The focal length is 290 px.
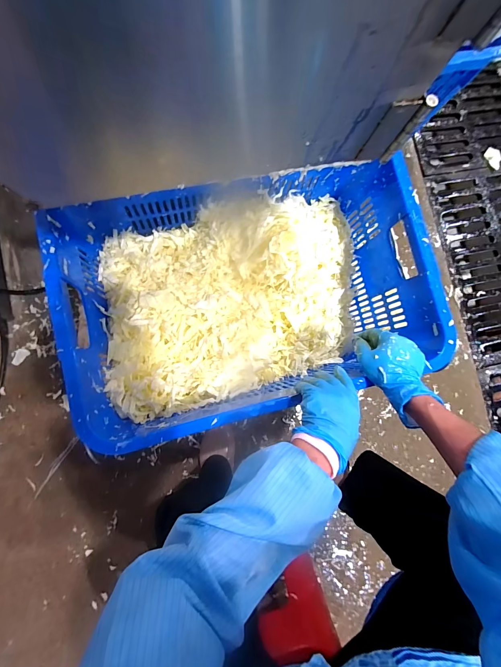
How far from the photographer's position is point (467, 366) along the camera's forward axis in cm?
85.7

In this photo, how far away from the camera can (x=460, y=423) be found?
352 mm

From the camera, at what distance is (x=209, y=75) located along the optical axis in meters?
0.54

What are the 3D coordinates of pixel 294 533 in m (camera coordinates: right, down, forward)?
(0.044, 0.199, 0.291)

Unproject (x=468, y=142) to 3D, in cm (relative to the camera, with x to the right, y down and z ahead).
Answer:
(67.5, -59.2, 92.7)

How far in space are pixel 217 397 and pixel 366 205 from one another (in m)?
0.48

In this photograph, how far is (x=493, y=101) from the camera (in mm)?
987

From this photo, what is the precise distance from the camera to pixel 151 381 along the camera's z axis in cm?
47.9

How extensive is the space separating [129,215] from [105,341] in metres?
0.24

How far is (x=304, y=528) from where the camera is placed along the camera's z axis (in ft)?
0.97

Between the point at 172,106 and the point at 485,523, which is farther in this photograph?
the point at 172,106

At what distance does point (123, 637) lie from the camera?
20.4 cm

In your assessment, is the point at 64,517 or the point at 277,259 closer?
the point at 277,259

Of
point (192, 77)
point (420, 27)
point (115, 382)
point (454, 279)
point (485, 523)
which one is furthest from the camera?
point (454, 279)

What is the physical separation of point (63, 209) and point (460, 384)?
1.03 m

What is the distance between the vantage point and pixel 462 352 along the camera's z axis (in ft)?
2.81

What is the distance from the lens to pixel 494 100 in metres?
0.98

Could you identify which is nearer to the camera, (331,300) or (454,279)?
(331,300)

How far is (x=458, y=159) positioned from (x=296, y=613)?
124.7 centimetres

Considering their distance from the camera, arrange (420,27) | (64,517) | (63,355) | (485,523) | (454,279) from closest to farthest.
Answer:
(420,27), (485,523), (63,355), (64,517), (454,279)

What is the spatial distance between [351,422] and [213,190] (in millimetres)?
467

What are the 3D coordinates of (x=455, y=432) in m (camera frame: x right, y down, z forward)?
(0.239, 0.115, 0.346)

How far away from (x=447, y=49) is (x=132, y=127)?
19.34 inches
